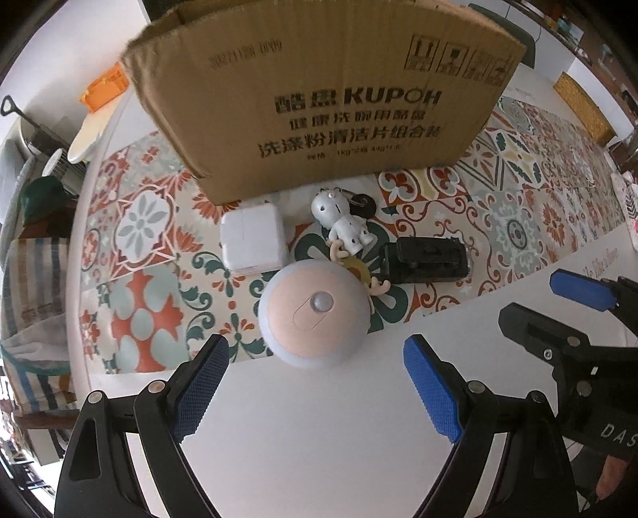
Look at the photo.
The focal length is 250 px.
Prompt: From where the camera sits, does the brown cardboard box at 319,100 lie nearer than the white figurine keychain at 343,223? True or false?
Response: True

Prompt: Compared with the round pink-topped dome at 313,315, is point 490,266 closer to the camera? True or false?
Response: False

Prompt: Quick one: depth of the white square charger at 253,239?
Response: Approx. 15.7 cm

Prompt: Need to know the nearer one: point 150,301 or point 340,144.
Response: Point 340,144

